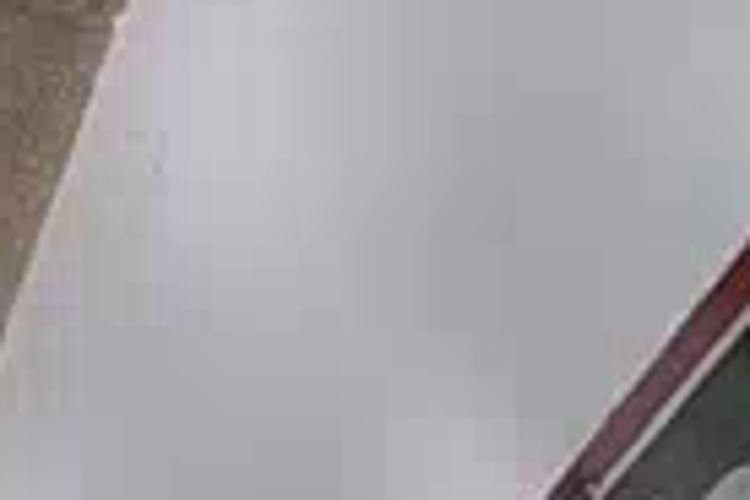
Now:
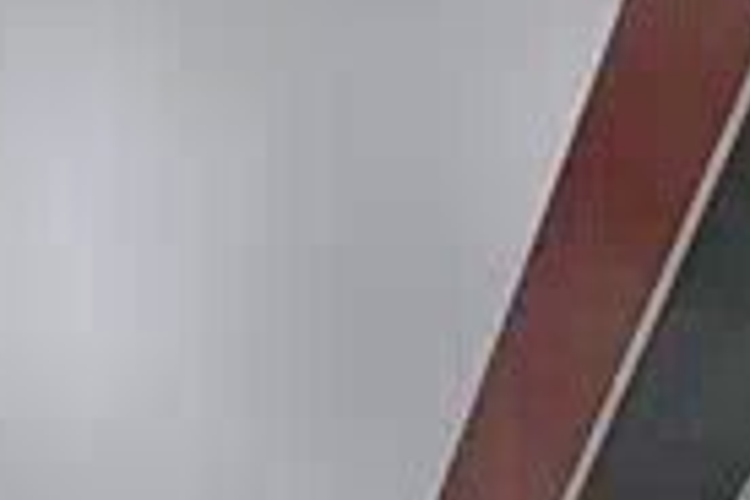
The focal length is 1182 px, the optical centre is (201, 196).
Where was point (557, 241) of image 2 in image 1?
hidden
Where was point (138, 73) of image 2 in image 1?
[459, 3]
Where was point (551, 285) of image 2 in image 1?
hidden
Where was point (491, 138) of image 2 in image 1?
out of view
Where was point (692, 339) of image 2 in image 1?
out of view
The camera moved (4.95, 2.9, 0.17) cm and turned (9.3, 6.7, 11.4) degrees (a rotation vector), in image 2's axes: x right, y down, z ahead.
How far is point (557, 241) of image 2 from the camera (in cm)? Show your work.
In image 1: hidden, so can't triangulate
Estimated depth ≈ 272.3 cm
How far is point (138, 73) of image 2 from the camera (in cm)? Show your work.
In image 1: (459, 3)
Lens distortion: small
Without the rotation = (459, 3) rotated by (-9.3, -6.7, -11.4) degrees = (292, 165)
Parallax in x = 292 − 138 = 154 px
Pixels from centre = 292 − 201 = 91 px
Depth = (focal length × move right − pixels from centre × move ahead) ÷ parallax = (1182 × 4.95 − 91 × 0.17) ÷ 154 = (5850.9 − 15.47) ÷ 154 = 5835.43 ÷ 154 = 37.9 cm
